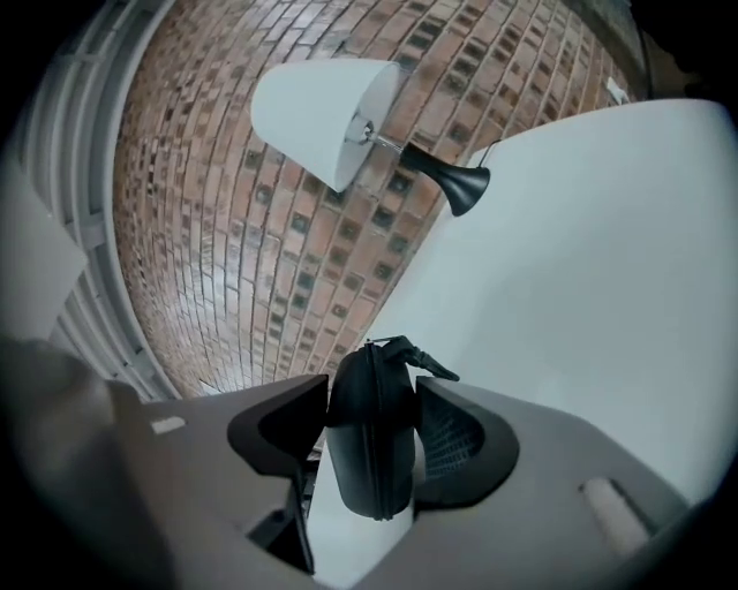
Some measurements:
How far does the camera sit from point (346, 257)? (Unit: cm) About 43.0 centimetres.
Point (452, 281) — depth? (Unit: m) About 0.220 metres.
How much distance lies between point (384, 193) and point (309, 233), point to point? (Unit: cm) About 20.3 centimetres.
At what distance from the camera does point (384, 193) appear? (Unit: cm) About 35.2 centimetres.
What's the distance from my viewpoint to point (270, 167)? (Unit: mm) About 328 millimetres.
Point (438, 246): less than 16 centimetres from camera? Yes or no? No.
